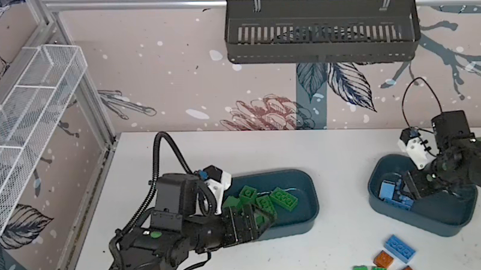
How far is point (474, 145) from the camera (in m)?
0.73
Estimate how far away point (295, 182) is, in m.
1.07
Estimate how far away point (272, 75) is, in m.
1.16
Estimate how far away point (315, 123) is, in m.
1.28
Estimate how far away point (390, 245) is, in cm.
99.3
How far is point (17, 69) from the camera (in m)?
0.88
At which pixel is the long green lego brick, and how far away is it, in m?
(281, 196), 1.086 m
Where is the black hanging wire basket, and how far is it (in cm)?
(257, 29), 97.7 cm
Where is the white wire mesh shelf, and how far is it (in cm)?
(5, 142), 80.0 cm
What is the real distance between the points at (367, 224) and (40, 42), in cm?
84.1
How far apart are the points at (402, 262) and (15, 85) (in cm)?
87.4
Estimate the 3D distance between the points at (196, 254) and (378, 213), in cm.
49.5
